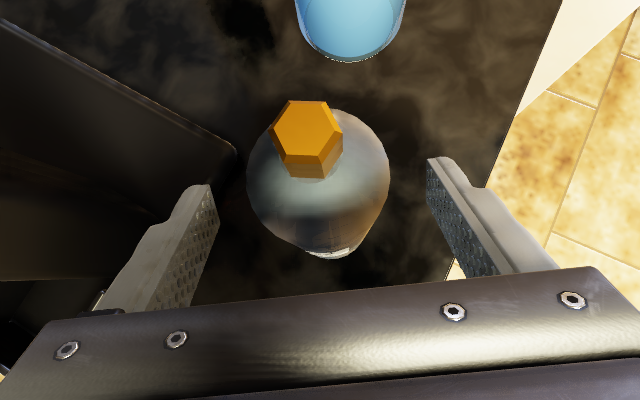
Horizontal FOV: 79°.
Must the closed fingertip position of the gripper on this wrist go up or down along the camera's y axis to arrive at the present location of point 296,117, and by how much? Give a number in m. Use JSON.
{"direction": "up", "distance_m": 0.018}

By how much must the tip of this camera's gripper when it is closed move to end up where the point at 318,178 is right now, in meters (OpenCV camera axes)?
(0.000, -0.003, -0.045)

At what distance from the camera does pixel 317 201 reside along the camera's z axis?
0.410 ft

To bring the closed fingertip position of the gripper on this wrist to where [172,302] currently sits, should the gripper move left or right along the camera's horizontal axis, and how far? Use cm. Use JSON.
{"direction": "left", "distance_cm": 4.3}

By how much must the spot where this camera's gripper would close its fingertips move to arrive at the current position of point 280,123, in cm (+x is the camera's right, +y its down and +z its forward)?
(-1.0, -1.7, -6.3)

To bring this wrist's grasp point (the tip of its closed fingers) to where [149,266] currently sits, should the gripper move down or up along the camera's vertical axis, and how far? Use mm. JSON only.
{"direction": "down", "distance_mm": 23}

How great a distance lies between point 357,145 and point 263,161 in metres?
0.033

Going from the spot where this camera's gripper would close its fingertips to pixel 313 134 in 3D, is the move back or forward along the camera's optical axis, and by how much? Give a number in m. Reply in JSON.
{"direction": "back", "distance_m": 0.064}

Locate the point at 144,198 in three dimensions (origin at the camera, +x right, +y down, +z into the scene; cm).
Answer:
(-13.3, -0.1, 29.4)

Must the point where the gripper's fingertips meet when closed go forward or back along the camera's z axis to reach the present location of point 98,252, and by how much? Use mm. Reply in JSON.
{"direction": "forward", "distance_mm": 59}

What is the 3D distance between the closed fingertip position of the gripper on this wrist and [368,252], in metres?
0.149

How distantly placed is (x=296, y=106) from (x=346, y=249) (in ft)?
0.355

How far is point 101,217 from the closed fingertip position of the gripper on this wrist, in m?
0.128

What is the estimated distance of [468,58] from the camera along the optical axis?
32.4 cm

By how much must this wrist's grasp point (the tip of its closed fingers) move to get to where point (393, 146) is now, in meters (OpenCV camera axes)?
(0.060, -0.040, 0.151)

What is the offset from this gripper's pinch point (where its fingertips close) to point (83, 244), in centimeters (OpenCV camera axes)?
(-12.6, 2.7, 4.3)

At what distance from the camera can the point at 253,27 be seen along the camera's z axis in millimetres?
342

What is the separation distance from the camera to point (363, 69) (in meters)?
0.328

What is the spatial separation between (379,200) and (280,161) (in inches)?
1.68

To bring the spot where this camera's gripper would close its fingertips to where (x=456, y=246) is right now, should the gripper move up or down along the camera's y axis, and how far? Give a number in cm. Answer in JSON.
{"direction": "down", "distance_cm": 1.9}
